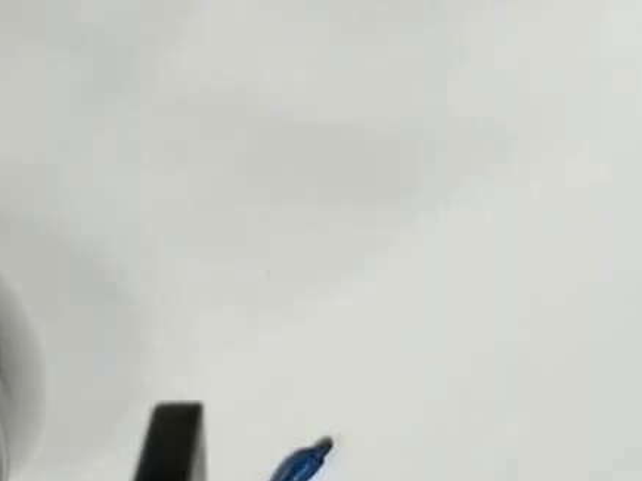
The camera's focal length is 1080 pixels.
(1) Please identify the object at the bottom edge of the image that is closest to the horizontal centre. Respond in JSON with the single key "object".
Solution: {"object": "slender blue object with a dark tip, possibly a pen"}
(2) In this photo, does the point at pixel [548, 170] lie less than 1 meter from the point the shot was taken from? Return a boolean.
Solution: True
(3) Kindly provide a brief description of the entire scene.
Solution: The image shows a mostly empty, plain white surface with soft shadows across it. A dark, blunt-ended object and a slender blue object with a dark tip extend into view from the bottom edge. Part of a pale grey, curved object is visible at the left edge.
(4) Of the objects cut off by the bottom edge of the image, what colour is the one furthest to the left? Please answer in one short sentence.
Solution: It is black.
